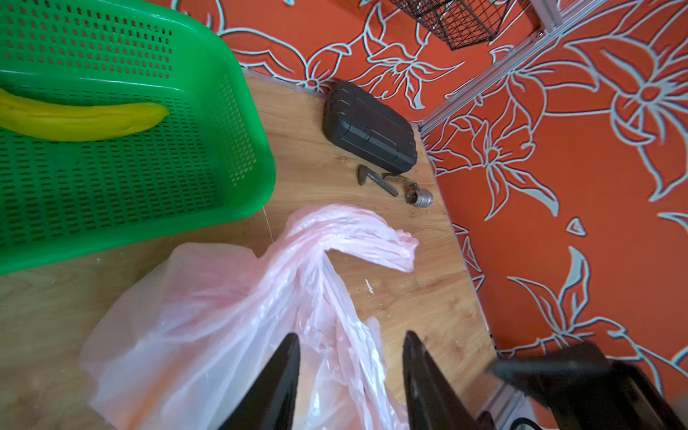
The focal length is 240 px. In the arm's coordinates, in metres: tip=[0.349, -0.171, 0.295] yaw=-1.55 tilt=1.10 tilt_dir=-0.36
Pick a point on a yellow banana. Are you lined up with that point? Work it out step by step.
Yellow banana: at (74, 119)
Going straight down, the gripper lands at: (263, 348)
Gap right in the image: about -0.189 m
Gap up in the image: about 0.201 m
Image right, in the arm's axes = (cos(yaw), sin(yaw)) = (cos(-1.55), sin(-1.55)) = (0.021, -1.000)
Image up, in the arm's axes = (-sin(yaw), cos(yaw)) = (1.000, 0.021)
Move = gap right * image right + gap up * image up = -0.189 * (0.021, -1.000) + 0.201 * (1.000, 0.021) = (0.197, 0.193) m
New position = tip + move = (0.349, -0.171) + (0.197, 0.193) = (0.546, 0.022) m
Length of the move = sqrt(0.197^2 + 0.193^2) = 0.276 m
Lined up (within 0.02 m)? 0.276 >= 0.02, so no
